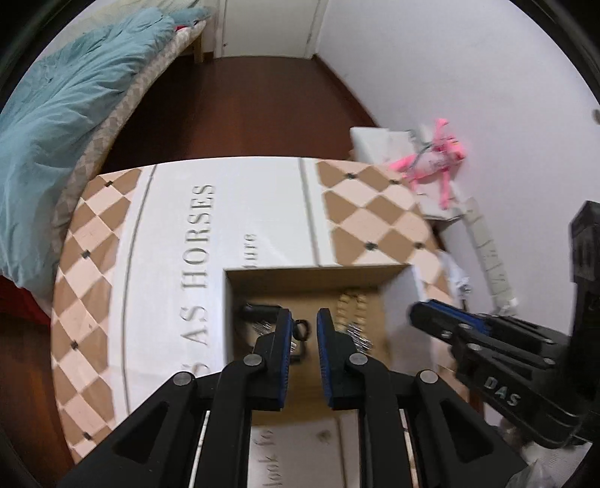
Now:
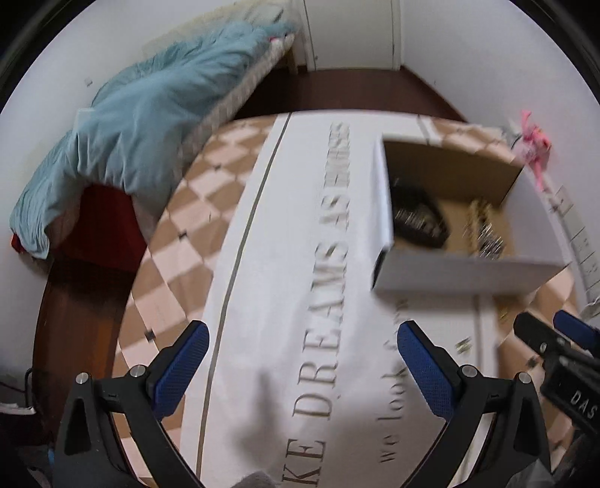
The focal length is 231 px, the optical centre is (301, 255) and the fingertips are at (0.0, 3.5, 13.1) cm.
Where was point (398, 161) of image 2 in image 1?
[250, 277]
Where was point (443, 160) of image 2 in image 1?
[307, 272]
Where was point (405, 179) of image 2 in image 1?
[260, 291]
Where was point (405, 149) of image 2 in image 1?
[255, 272]
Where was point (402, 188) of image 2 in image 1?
[253, 312]
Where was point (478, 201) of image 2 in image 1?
[350, 294]
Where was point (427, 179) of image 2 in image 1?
[288, 284]
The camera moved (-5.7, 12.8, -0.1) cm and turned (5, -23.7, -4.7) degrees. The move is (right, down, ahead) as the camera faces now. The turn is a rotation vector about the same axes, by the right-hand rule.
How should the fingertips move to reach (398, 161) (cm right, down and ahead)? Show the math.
Same point in image 1: (250, 277)
Lens distortion: too large to triangulate
Depth ≈ 19.6 cm
Right of the camera ≈ 9.4 cm
Down from the camera ≈ -9.0 cm
From the fingertips = (right, down, depth) − fingertips = (9.4, -9.0, 19.6) − (0.0, 3.5, 13.1) = (9.4, -12.5, 6.5) cm
If I closed now, would that point be between the fingertips? no
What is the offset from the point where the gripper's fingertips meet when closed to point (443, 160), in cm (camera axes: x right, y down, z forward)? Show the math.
Same point in image 1: (307, 272)
Lens distortion: too large to triangulate
Depth ≈ 18.0 cm
Right of the camera ≈ 13.8 cm
Down from the camera ≈ -9.2 cm
From the fingertips = (right, down, depth) − fingertips = (13.8, -9.2, 18.0) − (0.0, 3.5, 13.1) = (13.8, -12.7, 4.9) cm
If I closed now, would that point be between the fingertips? no
